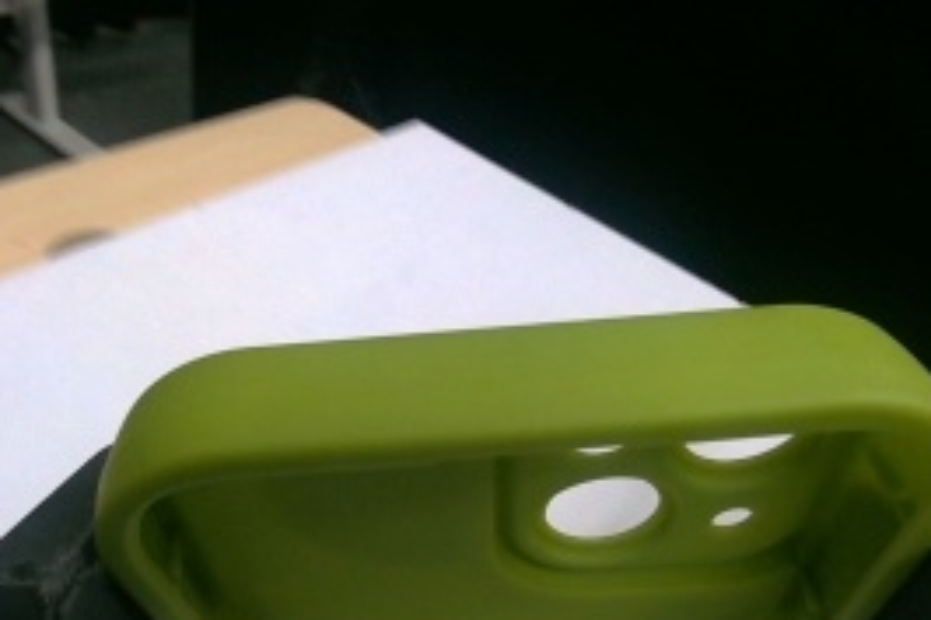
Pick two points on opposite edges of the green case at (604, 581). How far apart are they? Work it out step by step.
True size ≈ 7.4 cm
Edge pixels: (154, 616), (918, 557)
Apparent size = √((918 − 154)² + (616 − 557)²) = 766 px
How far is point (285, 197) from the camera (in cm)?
41.9
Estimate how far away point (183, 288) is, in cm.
34.8
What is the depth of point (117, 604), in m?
0.074
